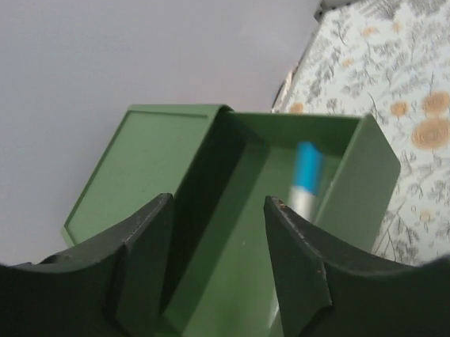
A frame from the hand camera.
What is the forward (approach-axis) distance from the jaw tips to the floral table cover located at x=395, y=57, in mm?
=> 299 mm
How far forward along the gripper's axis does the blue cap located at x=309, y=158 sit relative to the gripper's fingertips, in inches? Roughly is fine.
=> 3 in
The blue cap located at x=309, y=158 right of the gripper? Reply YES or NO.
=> YES
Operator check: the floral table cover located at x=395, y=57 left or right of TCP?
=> Right
